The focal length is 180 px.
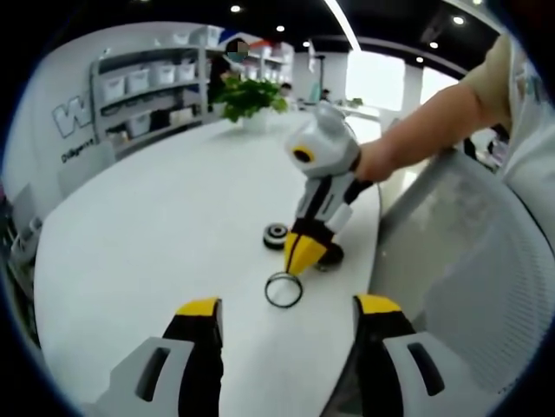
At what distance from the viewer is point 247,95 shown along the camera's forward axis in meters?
0.691

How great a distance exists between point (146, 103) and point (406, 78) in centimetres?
560.9

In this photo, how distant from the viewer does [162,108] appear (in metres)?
1.900

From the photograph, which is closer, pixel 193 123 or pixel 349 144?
pixel 349 144

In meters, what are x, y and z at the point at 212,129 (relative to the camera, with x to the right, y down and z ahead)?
(-0.430, -0.506, 0.976)

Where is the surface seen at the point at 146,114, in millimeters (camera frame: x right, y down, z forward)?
(-1657, -1193, 1509)

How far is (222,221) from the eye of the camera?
310mm

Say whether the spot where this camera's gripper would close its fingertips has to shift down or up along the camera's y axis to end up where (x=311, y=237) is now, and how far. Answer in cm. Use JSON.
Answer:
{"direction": "up", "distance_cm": 3.2}

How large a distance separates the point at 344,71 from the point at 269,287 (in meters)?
5.522

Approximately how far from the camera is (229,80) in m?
0.718

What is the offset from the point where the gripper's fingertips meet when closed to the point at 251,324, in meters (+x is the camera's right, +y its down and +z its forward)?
(-0.039, 0.062, 0.058)

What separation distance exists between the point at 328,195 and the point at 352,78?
534.6 centimetres

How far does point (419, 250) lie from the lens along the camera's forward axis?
0.768ft

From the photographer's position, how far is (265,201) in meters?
0.360

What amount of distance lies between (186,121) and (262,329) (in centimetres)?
255.8

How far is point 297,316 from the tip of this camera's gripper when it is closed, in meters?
0.088

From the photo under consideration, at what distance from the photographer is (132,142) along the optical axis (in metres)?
1.398

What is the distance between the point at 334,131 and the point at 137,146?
2.676 meters

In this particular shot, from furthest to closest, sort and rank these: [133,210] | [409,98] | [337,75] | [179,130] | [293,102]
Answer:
[337,75]
[409,98]
[179,130]
[293,102]
[133,210]

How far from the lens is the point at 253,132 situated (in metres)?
0.844

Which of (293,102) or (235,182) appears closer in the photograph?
(235,182)

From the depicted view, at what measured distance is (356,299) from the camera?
3.83 inches

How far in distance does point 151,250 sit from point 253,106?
73.2 centimetres

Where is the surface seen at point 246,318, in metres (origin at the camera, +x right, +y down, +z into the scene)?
(-0.042, 0.116, 0.179)

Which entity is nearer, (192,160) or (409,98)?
(192,160)

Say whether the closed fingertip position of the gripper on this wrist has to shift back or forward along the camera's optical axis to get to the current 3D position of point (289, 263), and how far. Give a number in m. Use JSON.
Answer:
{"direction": "forward", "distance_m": 0.091}

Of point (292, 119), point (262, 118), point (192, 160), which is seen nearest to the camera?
point (192, 160)
